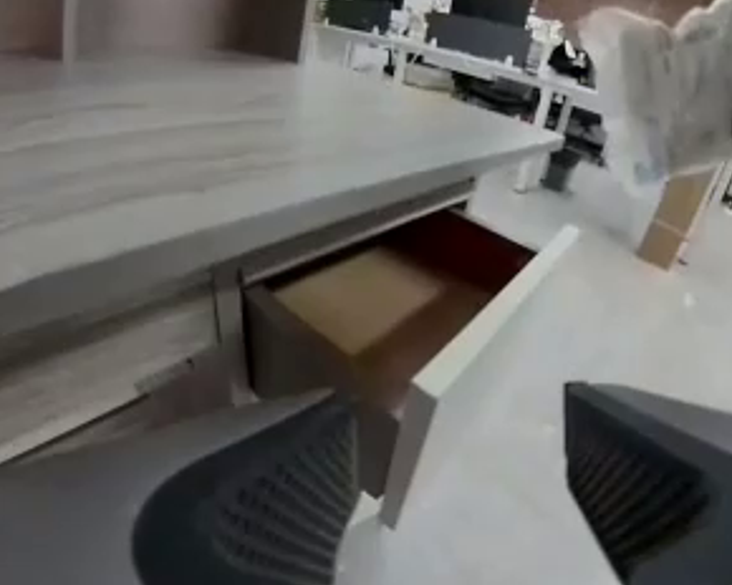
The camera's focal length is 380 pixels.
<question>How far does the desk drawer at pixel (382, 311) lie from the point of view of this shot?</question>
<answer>Approx. 0.276 metres.</answer>
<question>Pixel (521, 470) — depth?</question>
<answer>Approx. 0.828 metres.</answer>
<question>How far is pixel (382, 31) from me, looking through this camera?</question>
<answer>Approx. 2.568 metres.</answer>
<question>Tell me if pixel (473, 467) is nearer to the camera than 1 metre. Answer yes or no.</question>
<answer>Yes.</answer>
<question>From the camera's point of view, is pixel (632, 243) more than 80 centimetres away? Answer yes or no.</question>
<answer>Yes.</answer>
